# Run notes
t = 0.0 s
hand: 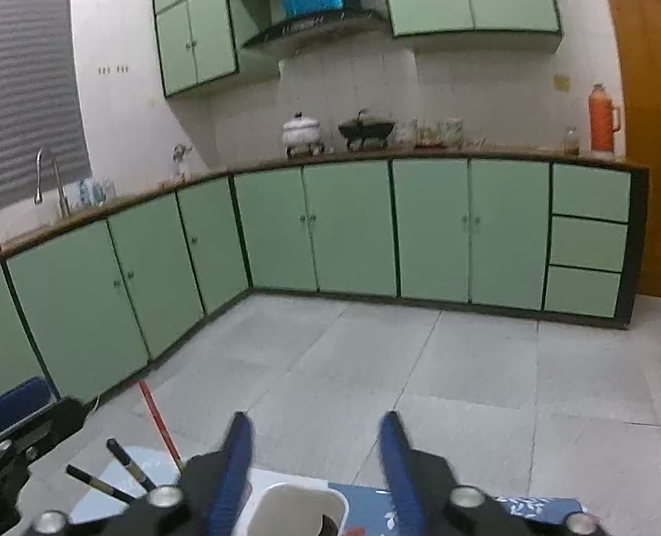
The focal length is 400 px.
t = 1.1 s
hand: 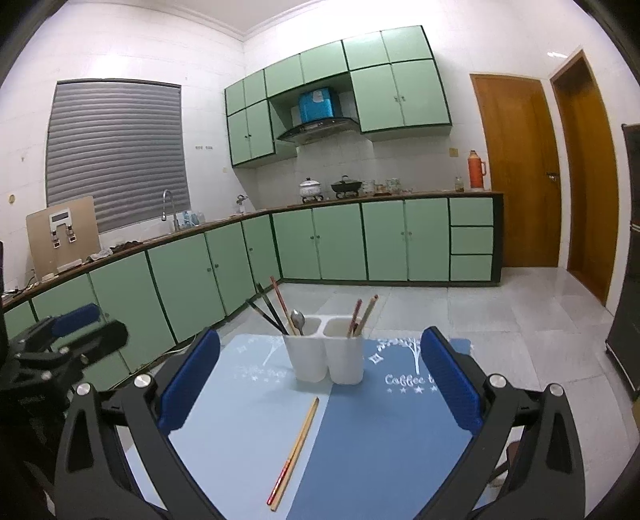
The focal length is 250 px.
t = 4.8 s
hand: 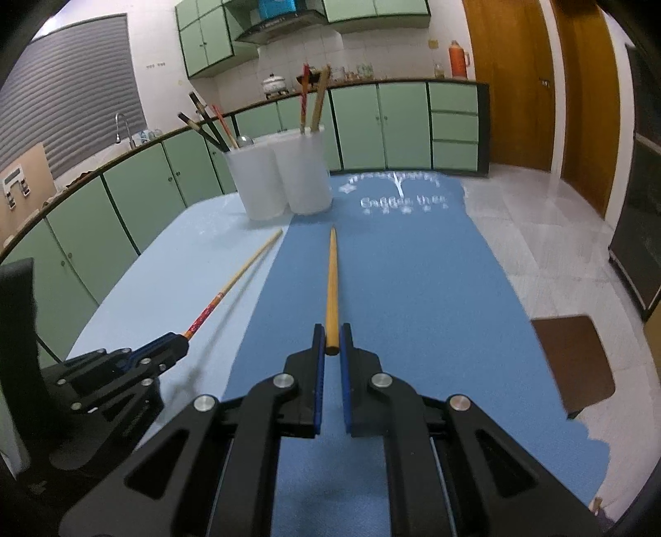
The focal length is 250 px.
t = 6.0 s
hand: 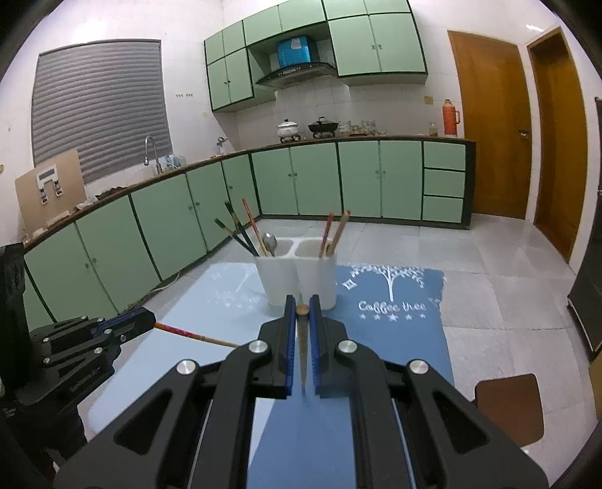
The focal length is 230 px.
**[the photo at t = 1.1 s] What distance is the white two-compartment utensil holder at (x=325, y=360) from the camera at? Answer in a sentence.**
Seen from the camera, the white two-compartment utensil holder at (x=325, y=360) lies at a depth of 1.5 feet.

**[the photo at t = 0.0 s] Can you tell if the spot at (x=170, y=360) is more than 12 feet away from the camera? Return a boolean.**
False

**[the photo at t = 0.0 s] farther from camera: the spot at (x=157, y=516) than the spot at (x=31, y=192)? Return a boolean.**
False

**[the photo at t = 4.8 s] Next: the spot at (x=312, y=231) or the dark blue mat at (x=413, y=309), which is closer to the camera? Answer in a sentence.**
Of the two, the spot at (x=312, y=231) and the dark blue mat at (x=413, y=309), the one nearest the camera is the dark blue mat at (x=413, y=309).

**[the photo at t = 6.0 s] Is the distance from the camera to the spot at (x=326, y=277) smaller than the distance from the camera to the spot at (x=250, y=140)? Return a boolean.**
True

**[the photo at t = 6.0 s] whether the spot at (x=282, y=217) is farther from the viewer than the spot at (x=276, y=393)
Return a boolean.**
True

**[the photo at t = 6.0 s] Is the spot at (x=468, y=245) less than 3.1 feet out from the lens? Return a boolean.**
False

